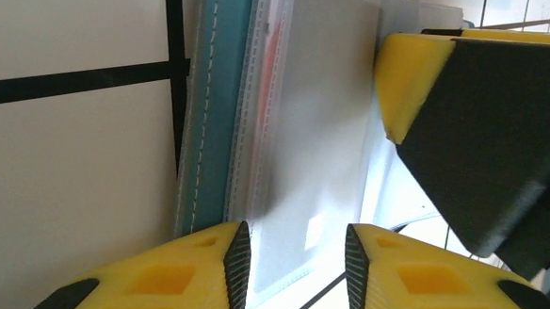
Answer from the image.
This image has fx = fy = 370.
Lining my fingers up with the pink credit card seen at column 268, row 60 takes a sideways move of 0.7cm to the left.
Moving straight along its axis, the tool tip reaches the level of the pink credit card seen at column 268, row 60 after 1.6cm.
